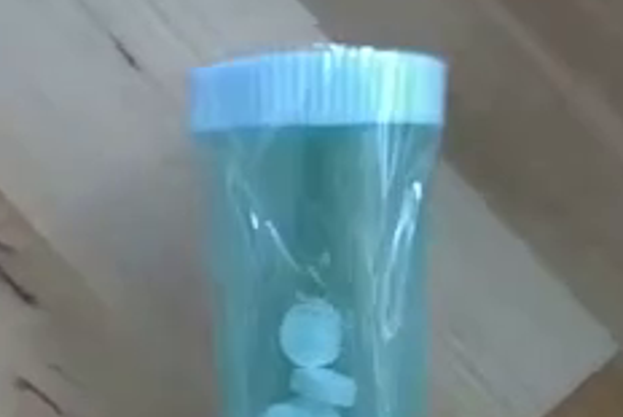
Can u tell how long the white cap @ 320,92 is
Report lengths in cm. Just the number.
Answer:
2.7
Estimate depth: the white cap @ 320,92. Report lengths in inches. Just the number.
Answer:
3.4
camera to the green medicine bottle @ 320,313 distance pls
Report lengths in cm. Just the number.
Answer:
9.3
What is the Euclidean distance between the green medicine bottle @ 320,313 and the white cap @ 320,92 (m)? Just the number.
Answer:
0.023
